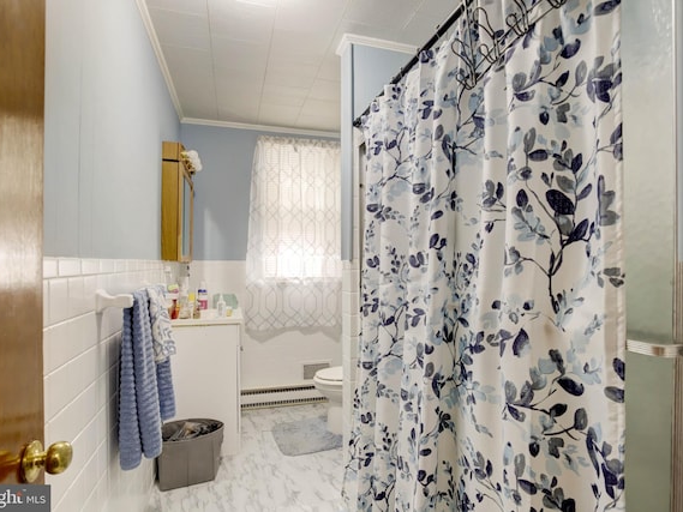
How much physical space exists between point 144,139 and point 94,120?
784 mm

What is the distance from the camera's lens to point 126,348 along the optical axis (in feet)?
4.54

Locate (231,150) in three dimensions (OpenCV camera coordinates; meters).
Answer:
(-0.99, -0.95, 3.48)

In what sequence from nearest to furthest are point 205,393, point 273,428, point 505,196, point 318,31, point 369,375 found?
point 505,196, point 369,375, point 318,31, point 205,393, point 273,428

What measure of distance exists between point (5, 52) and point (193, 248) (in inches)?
115

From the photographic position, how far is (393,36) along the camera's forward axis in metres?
2.10

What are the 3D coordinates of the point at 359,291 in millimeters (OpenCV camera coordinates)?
(95, 188, 1998)

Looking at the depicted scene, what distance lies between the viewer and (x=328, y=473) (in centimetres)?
231

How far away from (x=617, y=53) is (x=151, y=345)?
5.36 ft

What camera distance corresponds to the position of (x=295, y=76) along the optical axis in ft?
8.37

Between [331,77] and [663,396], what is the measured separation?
246 cm

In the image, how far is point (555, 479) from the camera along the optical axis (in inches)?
30.8

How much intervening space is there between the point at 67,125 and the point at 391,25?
5.32 ft

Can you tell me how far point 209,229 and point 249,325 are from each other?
36.1 inches

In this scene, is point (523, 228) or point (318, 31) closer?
point (523, 228)

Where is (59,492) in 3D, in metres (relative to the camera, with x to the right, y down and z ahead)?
(-0.70, 0.59, 0.97)

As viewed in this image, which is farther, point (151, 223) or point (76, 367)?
point (151, 223)

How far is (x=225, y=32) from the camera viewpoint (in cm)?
207

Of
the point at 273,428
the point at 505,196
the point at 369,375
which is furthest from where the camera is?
the point at 273,428

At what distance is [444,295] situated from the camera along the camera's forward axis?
113 centimetres

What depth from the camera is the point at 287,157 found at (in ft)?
11.5

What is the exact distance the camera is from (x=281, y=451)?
260cm
